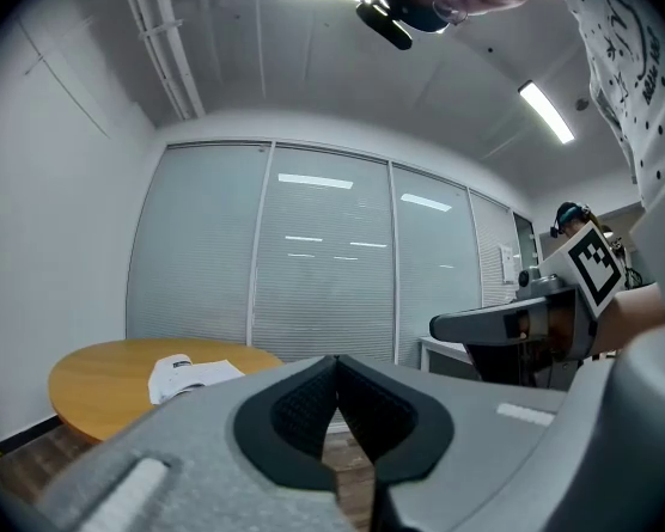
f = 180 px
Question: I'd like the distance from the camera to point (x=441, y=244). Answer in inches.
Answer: Roughly 65.3 inches.

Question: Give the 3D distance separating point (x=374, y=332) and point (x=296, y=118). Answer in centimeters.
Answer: Roughly 219.5 centimeters.

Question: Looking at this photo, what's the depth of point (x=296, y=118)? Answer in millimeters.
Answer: Roughly 1570 millimeters.

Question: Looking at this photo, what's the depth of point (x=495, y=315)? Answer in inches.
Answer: Roughly 4.5 inches.

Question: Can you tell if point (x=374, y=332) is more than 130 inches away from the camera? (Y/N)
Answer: N.

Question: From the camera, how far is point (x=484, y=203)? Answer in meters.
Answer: Roughly 1.997 meters.

